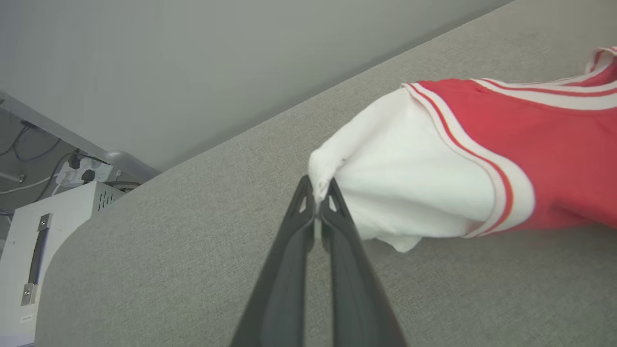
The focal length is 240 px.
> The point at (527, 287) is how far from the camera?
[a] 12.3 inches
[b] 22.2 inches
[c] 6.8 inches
[c] 6.8 inches
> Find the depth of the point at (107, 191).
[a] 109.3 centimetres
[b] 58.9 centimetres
[b] 58.9 centimetres
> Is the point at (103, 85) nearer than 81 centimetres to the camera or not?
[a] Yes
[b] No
[a] Yes
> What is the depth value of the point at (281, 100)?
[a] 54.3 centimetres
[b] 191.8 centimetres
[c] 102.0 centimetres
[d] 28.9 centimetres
[a] 54.3 centimetres
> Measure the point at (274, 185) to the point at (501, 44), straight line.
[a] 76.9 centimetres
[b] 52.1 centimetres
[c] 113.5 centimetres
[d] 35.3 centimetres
[d] 35.3 centimetres
